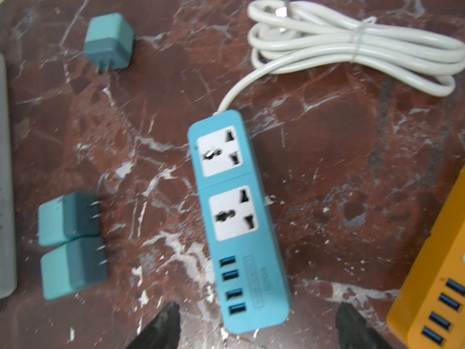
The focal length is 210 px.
Input: What's the grasp width for the blue power strip at pixel (254,292)? Reply in plain English.
Output: I'd estimate 0.05 meters.
Input: Which is further into the scene, the blue power strip at pixel (254,292) or the teal plug at pixel (109,40)? Reply in plain English.
Output: That would be the teal plug.
